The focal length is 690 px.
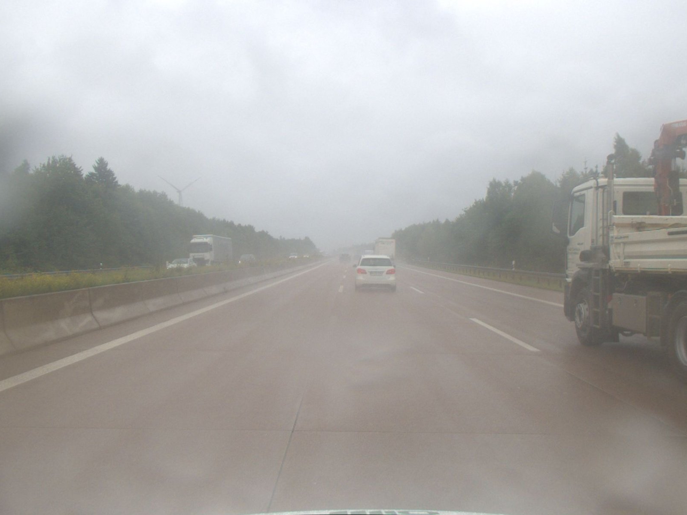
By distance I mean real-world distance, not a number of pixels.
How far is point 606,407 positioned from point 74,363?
6.90 m

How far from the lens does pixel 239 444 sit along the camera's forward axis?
5.55 metres

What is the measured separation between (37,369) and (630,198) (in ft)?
30.0

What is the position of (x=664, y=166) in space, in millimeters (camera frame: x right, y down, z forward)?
(5153, -1396, 11084)

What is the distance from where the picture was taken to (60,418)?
21.1 ft

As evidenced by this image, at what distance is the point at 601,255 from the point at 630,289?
5.04 feet

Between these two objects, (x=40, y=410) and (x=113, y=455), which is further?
(x=40, y=410)

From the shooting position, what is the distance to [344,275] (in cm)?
2805

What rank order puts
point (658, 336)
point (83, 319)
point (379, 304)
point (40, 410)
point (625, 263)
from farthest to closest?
point (379, 304) > point (83, 319) > point (625, 263) > point (658, 336) > point (40, 410)

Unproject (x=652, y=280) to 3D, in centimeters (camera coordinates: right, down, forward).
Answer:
(443, 32, 991)

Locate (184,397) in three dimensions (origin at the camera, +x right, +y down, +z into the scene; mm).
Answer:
(-1687, 1423, 7399)

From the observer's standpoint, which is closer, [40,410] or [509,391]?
[40,410]

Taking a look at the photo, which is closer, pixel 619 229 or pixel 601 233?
pixel 619 229

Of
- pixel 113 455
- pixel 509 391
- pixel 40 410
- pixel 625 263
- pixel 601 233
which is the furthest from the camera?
pixel 601 233

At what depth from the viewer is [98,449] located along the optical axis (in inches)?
215

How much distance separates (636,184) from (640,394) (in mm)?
4259

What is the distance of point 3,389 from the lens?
25.7 ft

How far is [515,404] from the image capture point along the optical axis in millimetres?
7224

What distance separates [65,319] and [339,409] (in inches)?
288

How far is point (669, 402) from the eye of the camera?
24.1 ft

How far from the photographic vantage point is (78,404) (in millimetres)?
6932

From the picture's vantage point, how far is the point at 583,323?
10.4 meters

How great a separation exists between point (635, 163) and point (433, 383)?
531cm
